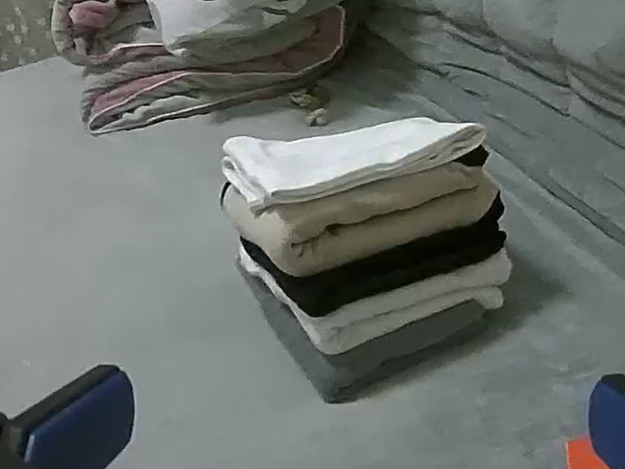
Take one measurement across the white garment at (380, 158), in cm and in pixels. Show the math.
Actual span ≈ 20.5 cm
Endpoints: (223, 175), (473, 149)
Span in the image = √((473 - 223)² + (175 - 149)²) = 251 px
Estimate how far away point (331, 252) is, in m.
0.495
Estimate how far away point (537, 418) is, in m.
0.468
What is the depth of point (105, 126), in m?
1.071
